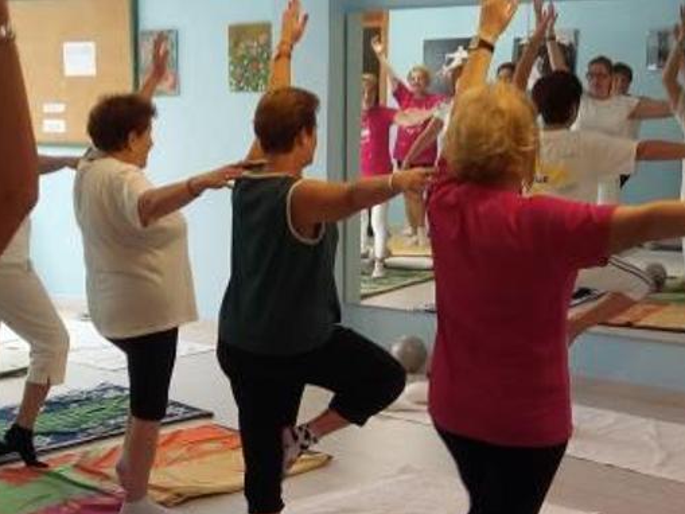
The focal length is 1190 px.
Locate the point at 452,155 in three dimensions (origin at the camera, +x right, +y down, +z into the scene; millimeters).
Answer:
(226, -211, 2490)

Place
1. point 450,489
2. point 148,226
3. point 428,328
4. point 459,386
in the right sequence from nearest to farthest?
point 459,386
point 148,226
point 450,489
point 428,328

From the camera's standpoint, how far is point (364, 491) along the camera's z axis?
163 inches

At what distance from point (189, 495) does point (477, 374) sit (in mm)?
1890

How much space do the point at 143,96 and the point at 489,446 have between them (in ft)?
5.91

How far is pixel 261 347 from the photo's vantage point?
311 centimetres

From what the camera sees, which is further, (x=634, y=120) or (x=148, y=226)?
(x=634, y=120)

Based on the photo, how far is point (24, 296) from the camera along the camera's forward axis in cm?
416

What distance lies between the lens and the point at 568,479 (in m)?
4.38

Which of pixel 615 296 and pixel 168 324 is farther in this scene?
pixel 615 296

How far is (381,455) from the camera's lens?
4.62 meters

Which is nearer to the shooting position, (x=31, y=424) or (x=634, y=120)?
(x=31, y=424)

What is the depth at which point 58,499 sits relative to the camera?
4010mm

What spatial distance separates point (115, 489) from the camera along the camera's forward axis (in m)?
4.16

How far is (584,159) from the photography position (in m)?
5.13

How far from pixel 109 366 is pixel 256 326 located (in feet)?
10.9

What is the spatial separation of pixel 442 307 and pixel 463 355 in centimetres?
14

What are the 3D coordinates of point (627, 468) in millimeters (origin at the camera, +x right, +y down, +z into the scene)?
(1039, 777, 4490)

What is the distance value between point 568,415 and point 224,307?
108 cm

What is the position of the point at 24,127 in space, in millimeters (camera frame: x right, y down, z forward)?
(-321, -131, 1177)

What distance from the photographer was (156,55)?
3.81 m

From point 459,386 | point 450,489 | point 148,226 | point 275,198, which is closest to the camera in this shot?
point 459,386

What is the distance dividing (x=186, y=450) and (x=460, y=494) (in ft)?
3.69
